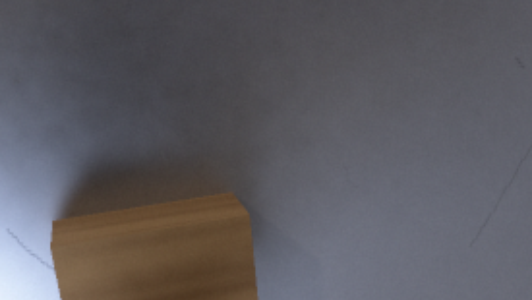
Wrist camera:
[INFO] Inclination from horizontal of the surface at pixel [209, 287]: 0 degrees
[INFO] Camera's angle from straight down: 19 degrees
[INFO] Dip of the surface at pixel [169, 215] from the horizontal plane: 90 degrees
